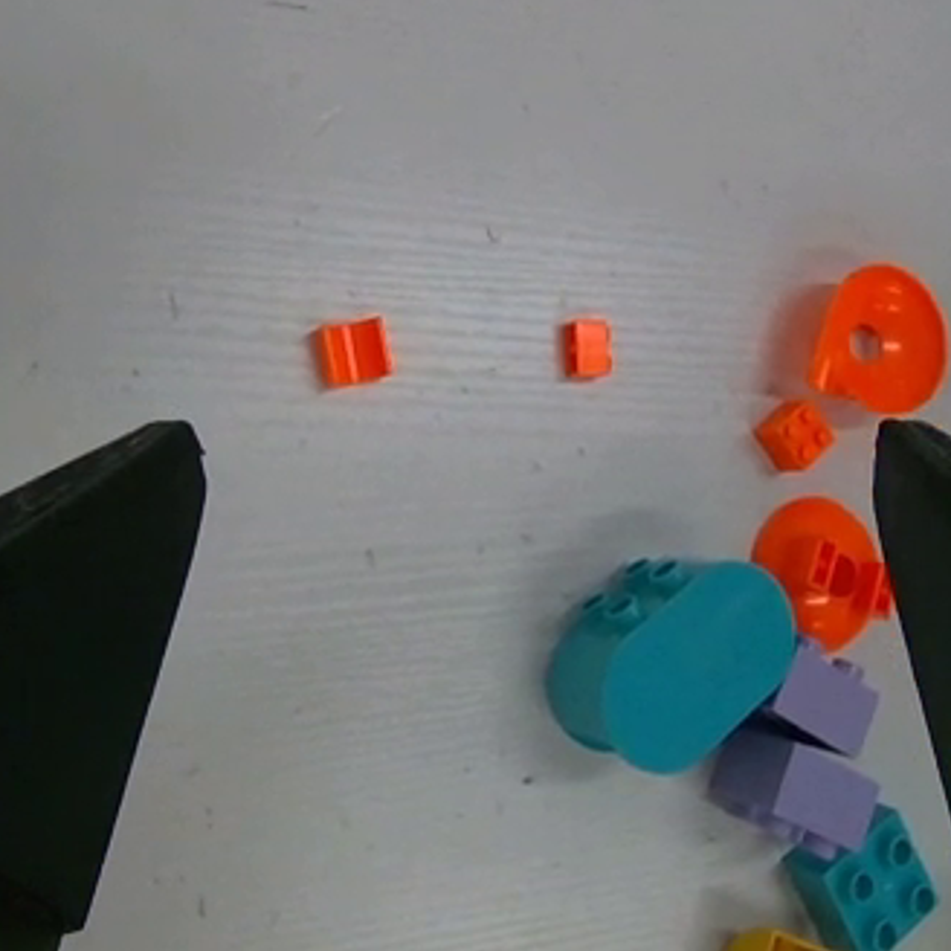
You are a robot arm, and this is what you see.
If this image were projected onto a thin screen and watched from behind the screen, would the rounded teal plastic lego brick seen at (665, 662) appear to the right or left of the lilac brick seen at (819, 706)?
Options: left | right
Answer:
right
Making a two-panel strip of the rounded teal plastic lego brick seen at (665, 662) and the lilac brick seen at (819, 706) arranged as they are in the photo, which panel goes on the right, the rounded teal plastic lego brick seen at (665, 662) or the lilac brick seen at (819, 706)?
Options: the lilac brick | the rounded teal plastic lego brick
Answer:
the lilac brick
